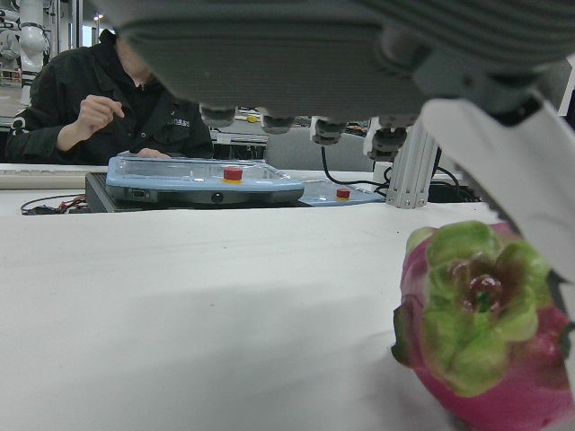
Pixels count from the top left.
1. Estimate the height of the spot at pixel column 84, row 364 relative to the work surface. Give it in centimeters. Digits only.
0.0
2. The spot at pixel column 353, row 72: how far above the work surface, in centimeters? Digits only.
16.2
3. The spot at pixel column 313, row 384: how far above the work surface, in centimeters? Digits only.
0.0
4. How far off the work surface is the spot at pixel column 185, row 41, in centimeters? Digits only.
16.4
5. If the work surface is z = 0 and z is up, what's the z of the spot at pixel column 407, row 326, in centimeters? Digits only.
5.8
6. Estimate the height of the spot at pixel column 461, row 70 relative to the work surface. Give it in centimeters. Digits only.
16.4
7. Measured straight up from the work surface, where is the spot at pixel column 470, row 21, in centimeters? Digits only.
17.1
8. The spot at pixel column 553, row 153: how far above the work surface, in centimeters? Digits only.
15.2
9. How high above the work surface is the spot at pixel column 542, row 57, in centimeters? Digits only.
16.7
